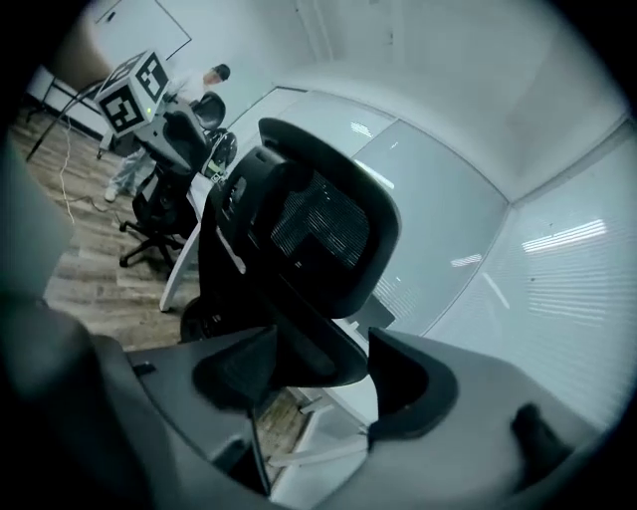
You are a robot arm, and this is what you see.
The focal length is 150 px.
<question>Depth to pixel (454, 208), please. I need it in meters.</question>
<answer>0.873 meters</answer>
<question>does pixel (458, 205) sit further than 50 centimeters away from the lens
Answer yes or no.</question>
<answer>Yes</answer>
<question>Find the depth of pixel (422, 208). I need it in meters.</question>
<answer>0.937 meters</answer>
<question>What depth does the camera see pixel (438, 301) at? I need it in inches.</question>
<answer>32.4 inches</answer>
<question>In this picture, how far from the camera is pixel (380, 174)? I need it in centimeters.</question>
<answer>105.3 centimeters</answer>
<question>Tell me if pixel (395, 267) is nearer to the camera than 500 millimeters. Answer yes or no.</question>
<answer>No</answer>
